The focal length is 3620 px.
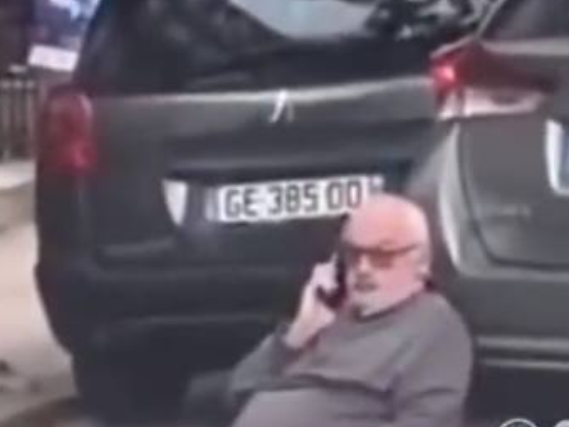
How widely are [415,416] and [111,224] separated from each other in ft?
9.02

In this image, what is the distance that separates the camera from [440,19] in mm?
11601

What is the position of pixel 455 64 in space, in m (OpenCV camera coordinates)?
(0.47, -0.41, 10.04)

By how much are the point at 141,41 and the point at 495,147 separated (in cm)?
225

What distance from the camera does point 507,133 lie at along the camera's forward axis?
9.83m

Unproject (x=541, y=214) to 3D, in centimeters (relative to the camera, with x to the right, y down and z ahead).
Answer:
(69, 0, 968)

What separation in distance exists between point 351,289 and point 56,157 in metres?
2.71

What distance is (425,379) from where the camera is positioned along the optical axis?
355 inches

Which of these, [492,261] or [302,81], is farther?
[302,81]

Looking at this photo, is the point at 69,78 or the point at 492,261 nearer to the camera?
the point at 492,261

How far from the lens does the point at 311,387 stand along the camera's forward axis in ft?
29.9

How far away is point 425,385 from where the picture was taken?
9020 mm

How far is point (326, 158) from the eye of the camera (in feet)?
37.3

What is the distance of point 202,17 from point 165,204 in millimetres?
663

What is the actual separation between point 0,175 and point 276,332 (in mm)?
9958

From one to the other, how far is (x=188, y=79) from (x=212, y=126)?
0.26 m

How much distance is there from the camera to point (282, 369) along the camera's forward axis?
30.5ft

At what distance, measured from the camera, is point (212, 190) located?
1147 cm

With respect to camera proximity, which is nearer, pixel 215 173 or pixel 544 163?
pixel 544 163

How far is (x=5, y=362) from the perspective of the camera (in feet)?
44.0

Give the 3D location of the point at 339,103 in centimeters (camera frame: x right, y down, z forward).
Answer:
(17, -35, 1140)
